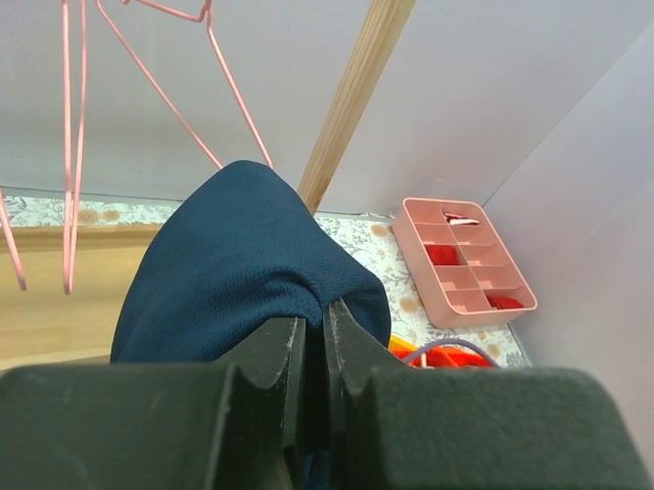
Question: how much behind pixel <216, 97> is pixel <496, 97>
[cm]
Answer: Roughly 11.0 cm

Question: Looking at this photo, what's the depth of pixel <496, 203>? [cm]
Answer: Roughly 102.2 cm

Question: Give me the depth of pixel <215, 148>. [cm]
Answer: Roughly 76.4 cm

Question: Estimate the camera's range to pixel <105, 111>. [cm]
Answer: Roughly 66.4 cm

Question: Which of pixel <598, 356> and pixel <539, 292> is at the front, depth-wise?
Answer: Pixel <598, 356>

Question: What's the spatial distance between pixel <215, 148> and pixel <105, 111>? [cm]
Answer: Roughly 19.1 cm

